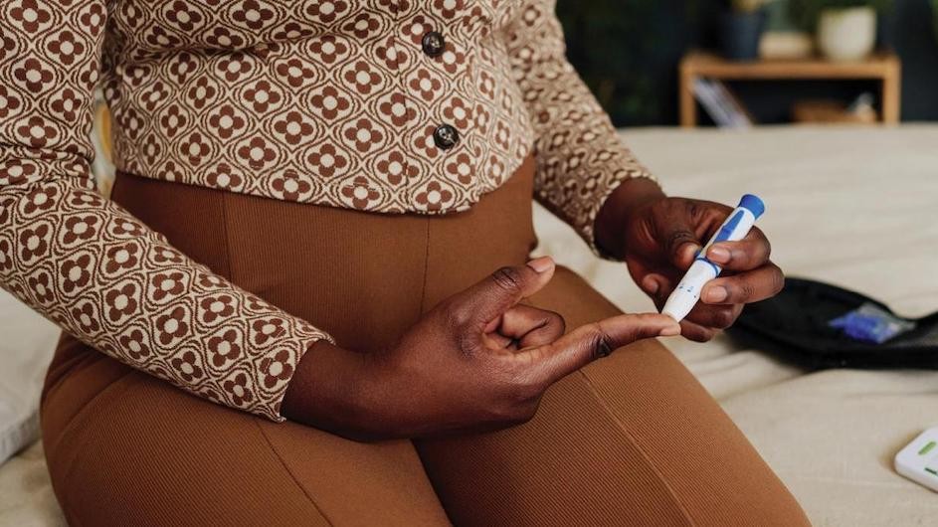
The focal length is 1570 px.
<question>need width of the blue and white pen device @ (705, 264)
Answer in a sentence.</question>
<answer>It's about 0.02 m across.</answer>
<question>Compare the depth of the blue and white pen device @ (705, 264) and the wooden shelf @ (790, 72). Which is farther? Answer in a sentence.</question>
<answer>The wooden shelf sits farther back.</answer>
